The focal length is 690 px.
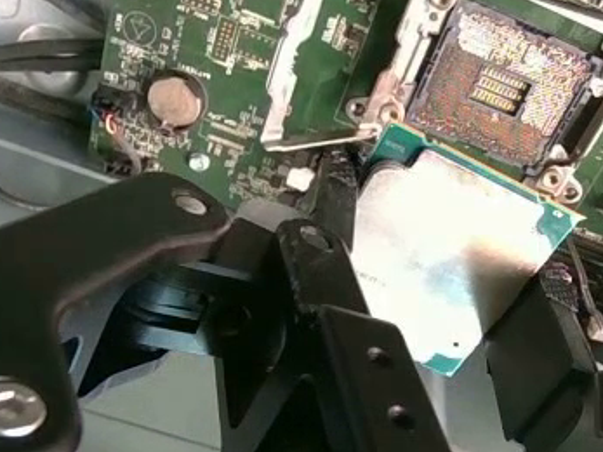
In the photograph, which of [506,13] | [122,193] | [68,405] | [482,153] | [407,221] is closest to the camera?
[68,405]

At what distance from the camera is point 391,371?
0.087m

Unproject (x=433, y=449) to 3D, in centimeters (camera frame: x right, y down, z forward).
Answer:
(1.5, 2.5, 7.6)

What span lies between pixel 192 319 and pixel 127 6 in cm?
18.5

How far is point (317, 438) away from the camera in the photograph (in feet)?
0.270

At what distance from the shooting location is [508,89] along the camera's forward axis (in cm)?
25.5

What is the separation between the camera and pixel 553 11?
0.239 metres

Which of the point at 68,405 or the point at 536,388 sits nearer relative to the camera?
the point at 68,405

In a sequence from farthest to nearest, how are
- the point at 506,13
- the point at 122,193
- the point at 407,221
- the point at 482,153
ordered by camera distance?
the point at 482,153 > the point at 506,13 > the point at 407,221 > the point at 122,193

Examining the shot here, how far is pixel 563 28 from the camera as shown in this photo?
0.242 meters

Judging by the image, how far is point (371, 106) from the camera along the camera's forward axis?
260 millimetres

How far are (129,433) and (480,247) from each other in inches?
7.01

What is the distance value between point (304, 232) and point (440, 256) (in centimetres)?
3.9

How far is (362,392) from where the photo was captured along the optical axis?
8.1 centimetres

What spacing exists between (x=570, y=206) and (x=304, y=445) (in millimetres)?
230

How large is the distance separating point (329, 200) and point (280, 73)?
0.142 m

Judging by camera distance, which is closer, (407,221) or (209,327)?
(209,327)

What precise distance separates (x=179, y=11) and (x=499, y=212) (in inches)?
6.49

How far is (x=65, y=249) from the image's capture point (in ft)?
0.296

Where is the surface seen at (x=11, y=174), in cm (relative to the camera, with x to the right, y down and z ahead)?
(-10.8, -1.9, 27.6)

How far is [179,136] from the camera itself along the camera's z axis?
0.288m

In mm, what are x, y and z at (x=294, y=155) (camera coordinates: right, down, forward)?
(-2, -28, 279)

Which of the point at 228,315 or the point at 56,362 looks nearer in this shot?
the point at 56,362
